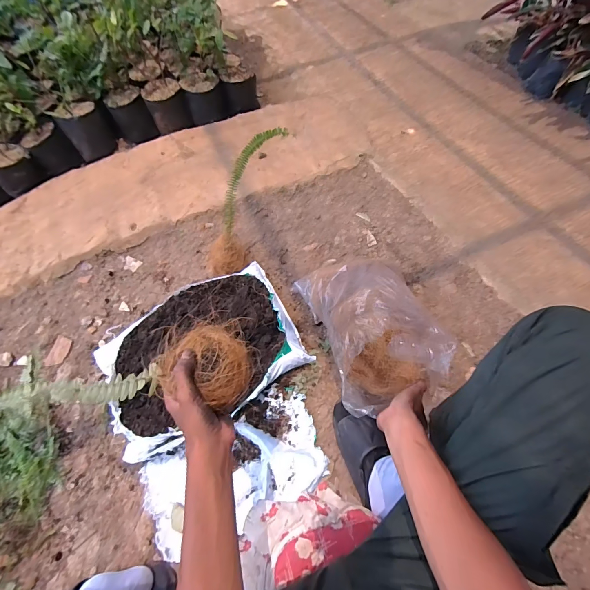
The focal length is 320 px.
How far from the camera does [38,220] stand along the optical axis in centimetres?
110.7

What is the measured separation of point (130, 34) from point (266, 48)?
702 mm

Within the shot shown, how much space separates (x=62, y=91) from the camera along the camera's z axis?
1.22 metres

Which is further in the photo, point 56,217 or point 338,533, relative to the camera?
point 56,217

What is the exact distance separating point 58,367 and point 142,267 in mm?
361

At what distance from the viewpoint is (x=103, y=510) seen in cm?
70.8

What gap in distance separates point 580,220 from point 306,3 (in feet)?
6.05

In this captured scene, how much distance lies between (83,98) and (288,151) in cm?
84.0

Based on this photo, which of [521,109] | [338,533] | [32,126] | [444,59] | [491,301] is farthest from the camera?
[444,59]

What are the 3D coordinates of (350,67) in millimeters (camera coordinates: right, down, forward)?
(257, -1059, 1507)

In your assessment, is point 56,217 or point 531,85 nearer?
point 56,217

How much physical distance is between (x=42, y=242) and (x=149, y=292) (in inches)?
17.72

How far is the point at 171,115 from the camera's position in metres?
1.28

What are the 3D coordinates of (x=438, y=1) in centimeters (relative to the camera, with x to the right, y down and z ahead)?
(80.4, -164.3, 181.8)

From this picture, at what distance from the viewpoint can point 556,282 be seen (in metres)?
0.91

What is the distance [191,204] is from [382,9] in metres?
1.66

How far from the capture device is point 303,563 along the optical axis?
0.50 metres

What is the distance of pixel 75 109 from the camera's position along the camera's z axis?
1167mm

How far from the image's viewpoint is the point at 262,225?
107.9 cm

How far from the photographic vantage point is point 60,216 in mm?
1094

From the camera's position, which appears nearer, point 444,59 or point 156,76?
point 156,76

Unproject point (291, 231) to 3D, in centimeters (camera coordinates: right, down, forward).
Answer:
(-1.3, -21.1, 107.0)

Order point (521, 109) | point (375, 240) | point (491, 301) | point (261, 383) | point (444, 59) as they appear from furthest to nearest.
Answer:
point (444, 59) → point (521, 109) → point (375, 240) → point (491, 301) → point (261, 383)
